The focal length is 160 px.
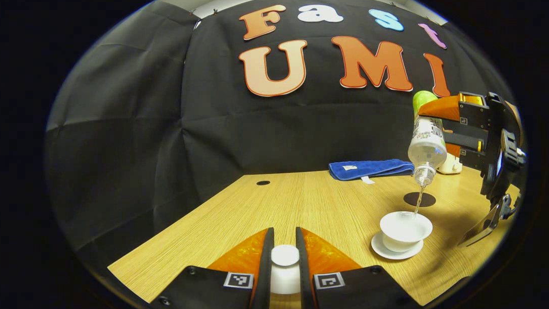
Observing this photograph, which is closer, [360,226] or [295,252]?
[295,252]

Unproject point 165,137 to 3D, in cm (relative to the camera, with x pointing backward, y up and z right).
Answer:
(-57.6, 8.9, -47.1)

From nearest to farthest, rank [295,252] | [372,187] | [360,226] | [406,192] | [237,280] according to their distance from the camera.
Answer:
[237,280] → [295,252] → [360,226] → [406,192] → [372,187]

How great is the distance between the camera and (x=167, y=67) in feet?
1.729

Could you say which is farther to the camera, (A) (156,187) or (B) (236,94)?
(B) (236,94)

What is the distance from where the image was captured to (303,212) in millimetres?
374

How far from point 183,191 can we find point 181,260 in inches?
21.02

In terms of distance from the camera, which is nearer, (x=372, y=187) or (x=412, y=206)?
(x=412, y=206)

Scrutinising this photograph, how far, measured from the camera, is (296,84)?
2.034 feet

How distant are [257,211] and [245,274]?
1.163 ft

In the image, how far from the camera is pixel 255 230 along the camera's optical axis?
0.308m

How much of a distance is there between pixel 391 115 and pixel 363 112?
5.13 inches

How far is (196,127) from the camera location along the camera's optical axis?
0.698 meters

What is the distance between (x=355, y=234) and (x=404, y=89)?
0.690 metres

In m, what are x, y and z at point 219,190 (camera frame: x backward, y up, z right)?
(-0.790, -0.209, -0.288)

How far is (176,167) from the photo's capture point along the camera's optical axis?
630mm

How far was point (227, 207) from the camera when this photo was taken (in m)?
0.434

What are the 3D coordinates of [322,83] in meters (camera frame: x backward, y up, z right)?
(-0.598, 0.340, 0.195)

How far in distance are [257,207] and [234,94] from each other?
1.830 ft

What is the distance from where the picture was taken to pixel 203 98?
674mm

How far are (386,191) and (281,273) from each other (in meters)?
0.466

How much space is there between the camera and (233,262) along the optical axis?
3.16 inches

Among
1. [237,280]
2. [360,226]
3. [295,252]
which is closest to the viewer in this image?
[237,280]
